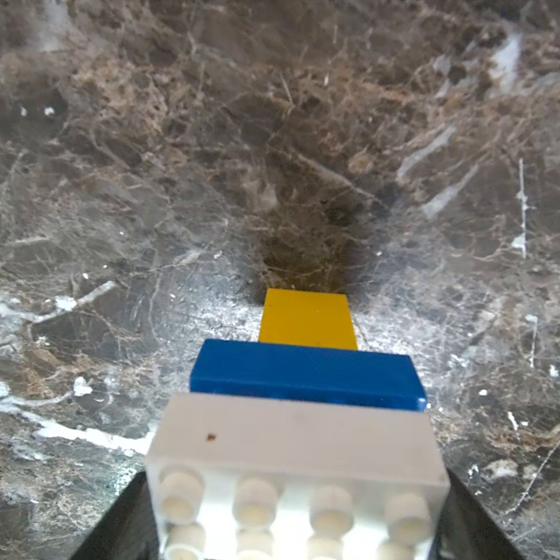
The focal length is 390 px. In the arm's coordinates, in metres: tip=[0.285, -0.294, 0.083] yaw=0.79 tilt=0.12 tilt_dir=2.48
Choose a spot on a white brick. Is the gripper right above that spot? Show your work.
White brick: at (298, 456)
Going straight down, the gripper lands at: (291, 493)
Gap right in the picture ≈ 0.002 m
Gap up in the picture ≈ 0.019 m
Picture right, in the arm's axes = (cos(yaw), sin(yaw)) = (cos(0.79), sin(0.79)) = (0.704, 0.710)
Picture up, in the arm's axes = (-sin(yaw), cos(yaw)) = (-0.710, 0.704)
Move = gap right · picture right + gap up · picture up = 0.002 · (0.704, 0.710) + 0.019 · (-0.710, 0.704) = (-0.012, 0.015) m
Target = tip + move = (0.285, -0.294) + (-0.012, 0.015) = (0.273, -0.279) m
Distance to move = √((-0.012)² + 0.015²) = 0.019 m
Lined up (within 0.02 m)? 0.019 < 0.02, so yes
